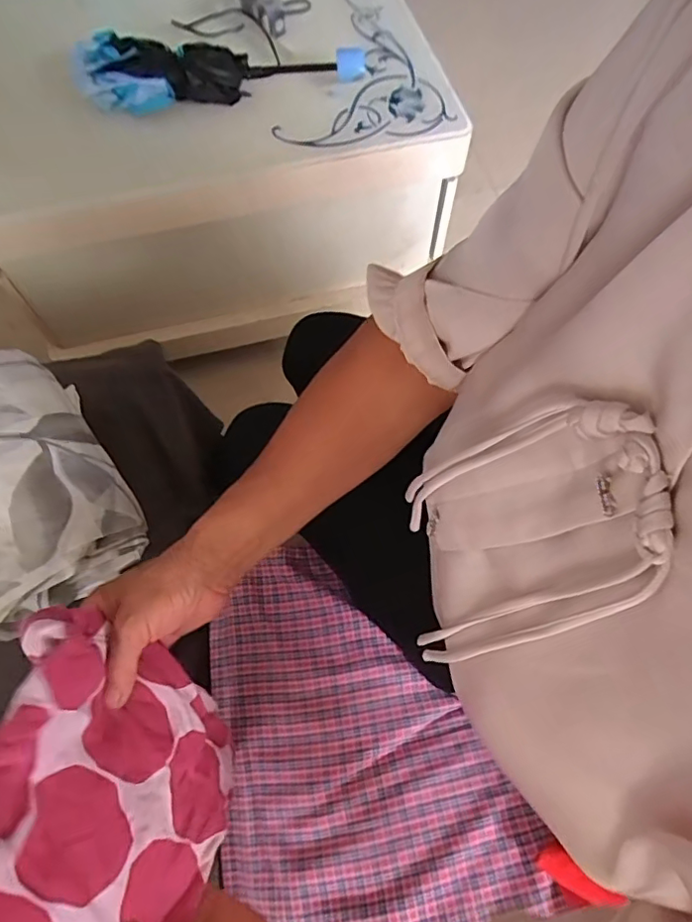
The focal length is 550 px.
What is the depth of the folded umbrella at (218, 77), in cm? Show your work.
Endpoints: (72, 59), (359, 79)
True span ≈ 38.0 cm
Span in the image = sqrt((359 - 72)^2 + (79 - 59)^2) = 288 px
Depth = focal length * true span / span in the image = 550 * 38.0 / 288 = 72.6 cm
